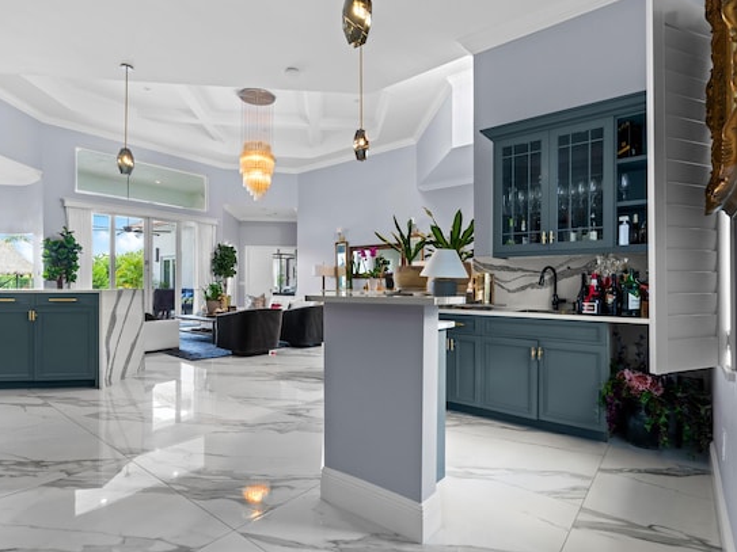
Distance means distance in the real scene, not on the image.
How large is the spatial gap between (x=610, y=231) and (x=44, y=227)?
320 inches

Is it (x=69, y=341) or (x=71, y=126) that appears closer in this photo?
(x=69, y=341)

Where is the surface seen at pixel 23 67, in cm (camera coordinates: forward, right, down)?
(489, -340, -206)

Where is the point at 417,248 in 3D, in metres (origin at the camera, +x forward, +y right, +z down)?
(2.79, 0.28, -0.15)

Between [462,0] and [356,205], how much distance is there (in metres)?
6.20

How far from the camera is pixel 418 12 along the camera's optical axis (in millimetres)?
3904

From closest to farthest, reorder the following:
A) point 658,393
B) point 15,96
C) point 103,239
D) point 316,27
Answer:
point 658,393 → point 316,27 → point 15,96 → point 103,239

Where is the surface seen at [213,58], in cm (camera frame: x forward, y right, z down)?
(466, -146, -205)

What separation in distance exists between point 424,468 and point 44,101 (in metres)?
7.83

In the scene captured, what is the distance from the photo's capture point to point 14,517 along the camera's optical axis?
240cm

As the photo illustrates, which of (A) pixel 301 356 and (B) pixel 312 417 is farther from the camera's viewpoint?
(A) pixel 301 356

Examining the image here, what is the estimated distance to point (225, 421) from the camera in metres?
4.05

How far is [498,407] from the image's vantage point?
392 cm

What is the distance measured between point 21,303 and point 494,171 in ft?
16.3

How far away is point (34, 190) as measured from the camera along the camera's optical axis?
26.0 ft

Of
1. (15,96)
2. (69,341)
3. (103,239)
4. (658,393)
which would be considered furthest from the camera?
(103,239)

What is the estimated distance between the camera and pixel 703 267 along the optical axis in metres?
1.70

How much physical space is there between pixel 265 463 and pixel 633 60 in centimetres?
398

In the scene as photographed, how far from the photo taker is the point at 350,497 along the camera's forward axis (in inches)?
95.8

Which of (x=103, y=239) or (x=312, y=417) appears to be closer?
(x=312, y=417)

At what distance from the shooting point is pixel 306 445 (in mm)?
3448

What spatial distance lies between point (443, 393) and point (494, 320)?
1557mm

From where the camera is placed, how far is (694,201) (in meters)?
1.64
